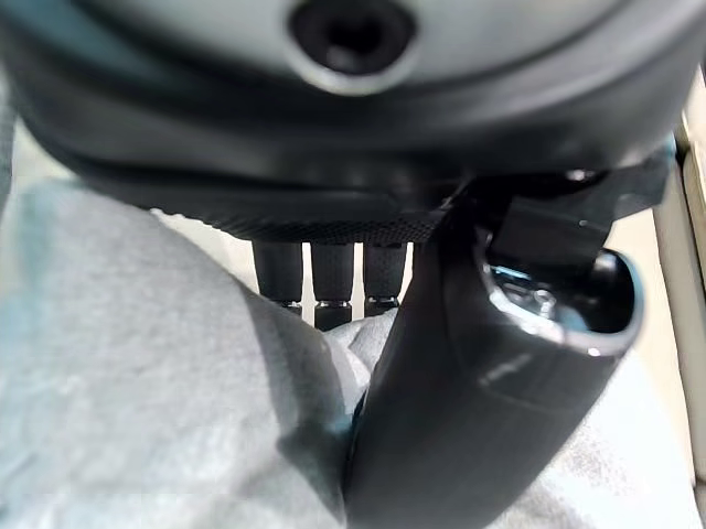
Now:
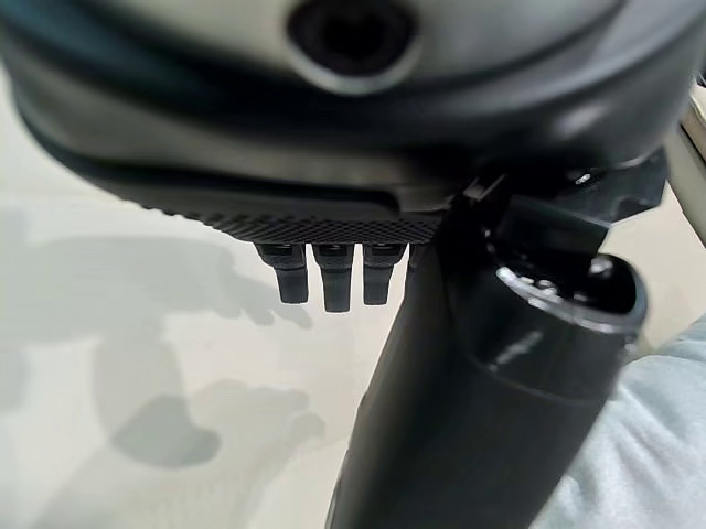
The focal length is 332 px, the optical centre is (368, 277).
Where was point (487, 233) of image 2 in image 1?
on the gripper
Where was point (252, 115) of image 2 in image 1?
on the gripper
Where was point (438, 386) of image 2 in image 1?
on the gripper
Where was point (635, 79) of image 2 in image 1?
on the gripper
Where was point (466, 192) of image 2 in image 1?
on the gripper
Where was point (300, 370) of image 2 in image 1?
hidden
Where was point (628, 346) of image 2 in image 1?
on the gripper
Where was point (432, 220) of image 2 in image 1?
on the gripper
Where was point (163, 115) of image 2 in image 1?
on the gripper
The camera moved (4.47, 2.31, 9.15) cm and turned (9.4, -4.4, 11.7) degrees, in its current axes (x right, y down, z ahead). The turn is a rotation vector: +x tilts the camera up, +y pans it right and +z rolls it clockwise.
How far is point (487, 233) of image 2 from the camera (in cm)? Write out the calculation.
In image 1: it moves with the camera, so can't triangulate
Depth: about 6.8 cm
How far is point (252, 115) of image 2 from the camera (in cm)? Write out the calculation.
In image 1: it moves with the camera, so can't triangulate
Depth: about 5.3 cm
